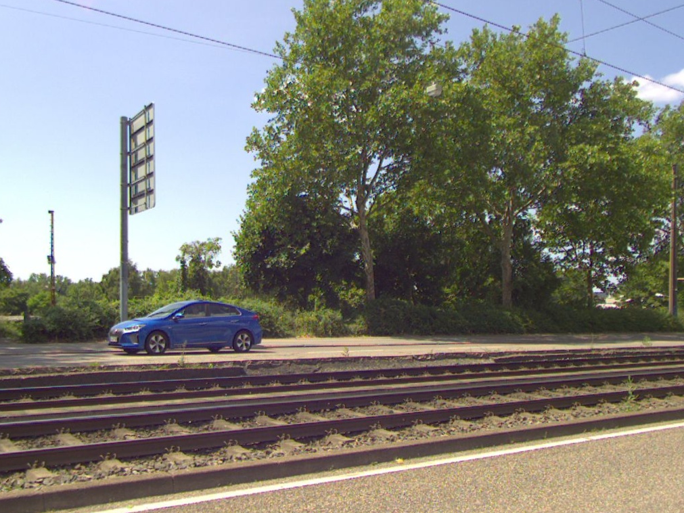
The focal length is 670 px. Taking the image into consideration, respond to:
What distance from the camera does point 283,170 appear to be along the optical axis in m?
33.4

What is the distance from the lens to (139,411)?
25.7ft

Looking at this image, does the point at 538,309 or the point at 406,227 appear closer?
the point at 406,227

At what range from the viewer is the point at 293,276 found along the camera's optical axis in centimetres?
3292

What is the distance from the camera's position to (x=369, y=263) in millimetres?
36272

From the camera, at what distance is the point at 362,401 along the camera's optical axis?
9837 mm

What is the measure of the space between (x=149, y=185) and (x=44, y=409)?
15.4 meters

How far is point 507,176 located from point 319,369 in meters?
23.3

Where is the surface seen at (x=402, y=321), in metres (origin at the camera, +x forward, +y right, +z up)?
(32.64, 2.80, -3.01)

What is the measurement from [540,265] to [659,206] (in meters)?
9.29

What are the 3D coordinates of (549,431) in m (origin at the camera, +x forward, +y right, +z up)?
(7.97, 2.33, -1.93)

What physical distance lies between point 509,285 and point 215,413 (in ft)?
114

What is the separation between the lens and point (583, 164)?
3423 centimetres

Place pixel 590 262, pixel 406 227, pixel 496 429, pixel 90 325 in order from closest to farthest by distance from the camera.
pixel 496 429, pixel 90 325, pixel 406 227, pixel 590 262

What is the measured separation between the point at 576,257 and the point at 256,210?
25142mm

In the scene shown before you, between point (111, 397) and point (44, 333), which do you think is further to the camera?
point (44, 333)

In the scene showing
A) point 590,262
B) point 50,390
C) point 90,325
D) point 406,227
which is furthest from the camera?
point 590,262

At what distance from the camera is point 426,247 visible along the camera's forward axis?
3722cm

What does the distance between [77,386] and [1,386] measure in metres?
1.19

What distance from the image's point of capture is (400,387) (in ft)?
34.6

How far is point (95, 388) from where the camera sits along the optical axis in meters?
10.2

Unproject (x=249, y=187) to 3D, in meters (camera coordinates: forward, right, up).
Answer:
(34.23, -4.80, 3.43)

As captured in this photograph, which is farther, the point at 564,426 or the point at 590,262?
the point at 590,262
